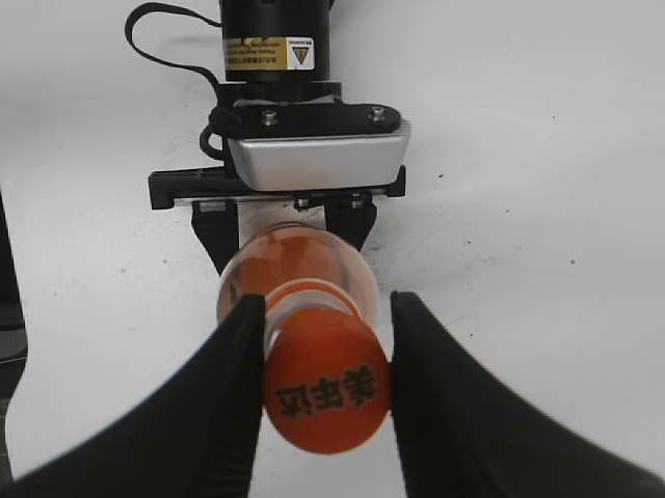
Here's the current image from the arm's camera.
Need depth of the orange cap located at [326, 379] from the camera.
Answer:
It's roughly 101 millimeters from the lens.
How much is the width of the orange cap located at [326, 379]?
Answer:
Maybe 25 millimeters.
